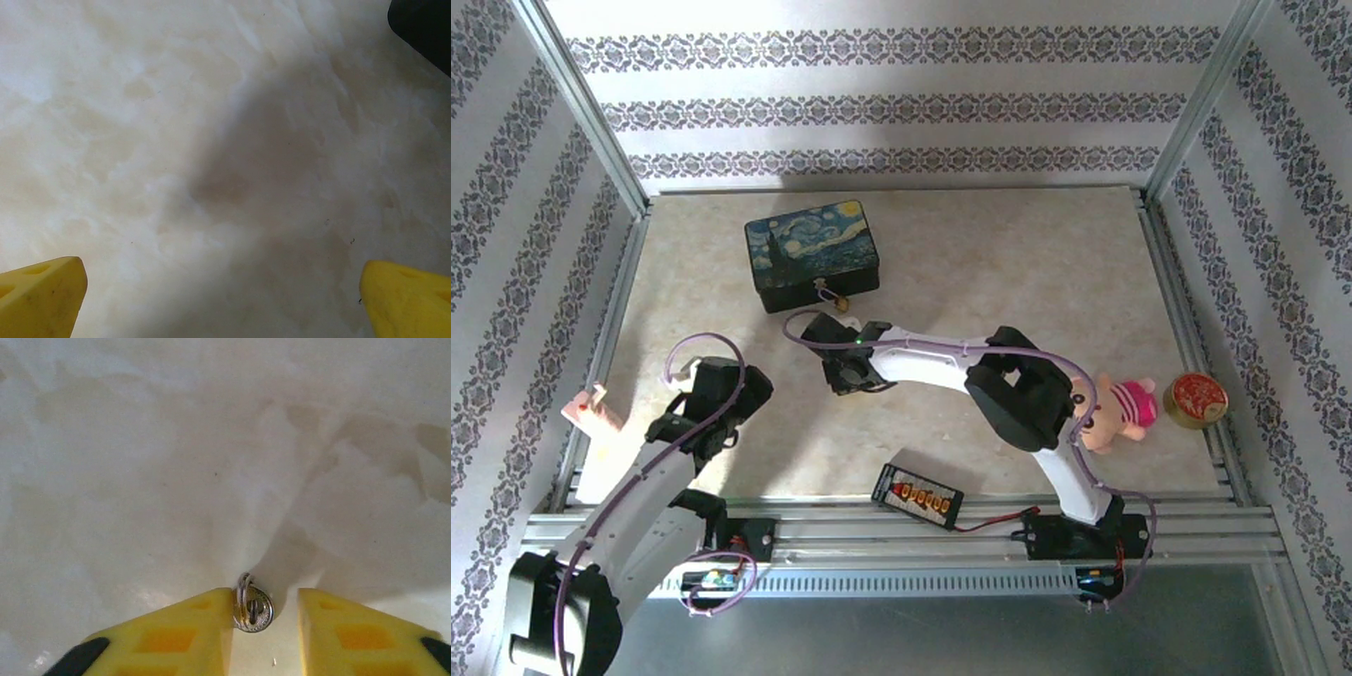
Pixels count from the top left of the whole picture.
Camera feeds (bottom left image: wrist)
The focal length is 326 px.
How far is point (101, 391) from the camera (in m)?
0.10
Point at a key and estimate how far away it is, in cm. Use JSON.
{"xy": [253, 606], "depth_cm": 9.5}
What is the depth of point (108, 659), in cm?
5.7
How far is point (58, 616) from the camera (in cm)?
10.2
